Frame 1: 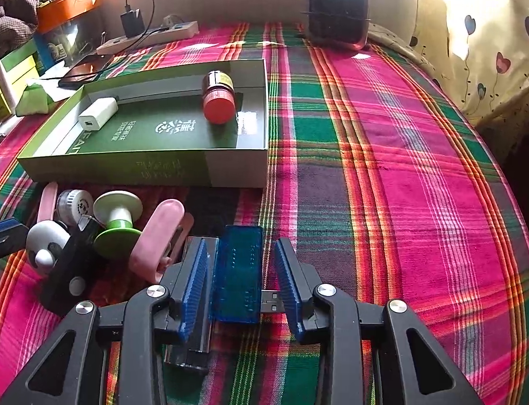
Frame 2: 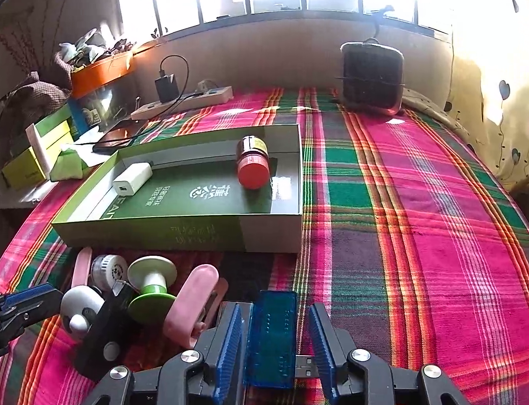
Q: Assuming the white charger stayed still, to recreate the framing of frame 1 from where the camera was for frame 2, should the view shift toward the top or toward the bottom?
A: toward the bottom
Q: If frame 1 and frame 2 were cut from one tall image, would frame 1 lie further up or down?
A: down
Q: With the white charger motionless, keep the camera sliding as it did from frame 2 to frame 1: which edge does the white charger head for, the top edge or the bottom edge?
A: the top edge
